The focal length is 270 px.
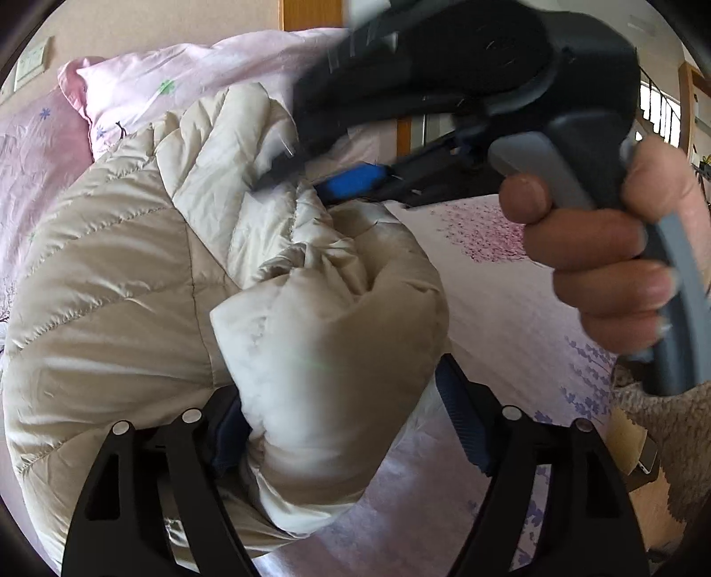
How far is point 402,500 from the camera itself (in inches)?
3.86

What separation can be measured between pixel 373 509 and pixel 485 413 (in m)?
0.071

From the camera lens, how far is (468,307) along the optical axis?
0.204m

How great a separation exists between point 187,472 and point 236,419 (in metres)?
0.030

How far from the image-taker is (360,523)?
0.089 m

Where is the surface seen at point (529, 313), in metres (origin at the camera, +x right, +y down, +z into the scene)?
(0.148, 0.020, 0.198)

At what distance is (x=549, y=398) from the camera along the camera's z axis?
134 mm

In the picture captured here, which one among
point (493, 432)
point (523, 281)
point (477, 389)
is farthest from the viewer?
point (523, 281)

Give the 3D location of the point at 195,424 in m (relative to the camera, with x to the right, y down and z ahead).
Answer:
(-0.050, 0.043, 0.069)

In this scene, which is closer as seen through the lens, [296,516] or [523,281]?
[296,516]

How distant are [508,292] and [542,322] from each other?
1.71 inches

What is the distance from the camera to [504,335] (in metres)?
0.181

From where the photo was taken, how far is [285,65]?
0.931 ft

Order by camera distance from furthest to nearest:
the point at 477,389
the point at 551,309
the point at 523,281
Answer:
the point at 523,281 → the point at 551,309 → the point at 477,389

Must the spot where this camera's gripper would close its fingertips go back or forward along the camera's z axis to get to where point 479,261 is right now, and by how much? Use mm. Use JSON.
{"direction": "forward", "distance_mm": 131}

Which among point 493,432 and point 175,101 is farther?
point 175,101

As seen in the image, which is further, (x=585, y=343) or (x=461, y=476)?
(x=585, y=343)

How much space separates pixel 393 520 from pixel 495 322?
156mm

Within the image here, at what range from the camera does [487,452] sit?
0.062 meters

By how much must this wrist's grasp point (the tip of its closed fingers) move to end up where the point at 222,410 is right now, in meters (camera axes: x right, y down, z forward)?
(-0.044, 0.006, -0.051)

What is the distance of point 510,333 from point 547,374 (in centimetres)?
4.4

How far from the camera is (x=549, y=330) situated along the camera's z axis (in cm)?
18.1

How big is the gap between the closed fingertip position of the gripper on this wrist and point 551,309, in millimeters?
192

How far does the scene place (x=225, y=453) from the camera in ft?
0.217

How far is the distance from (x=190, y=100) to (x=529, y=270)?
464 millimetres

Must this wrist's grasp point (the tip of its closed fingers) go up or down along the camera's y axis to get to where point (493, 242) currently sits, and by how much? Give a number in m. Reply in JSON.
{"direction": "up", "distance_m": 0.092}

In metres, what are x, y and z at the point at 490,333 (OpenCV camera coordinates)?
(0.100, 0.032, 0.183)
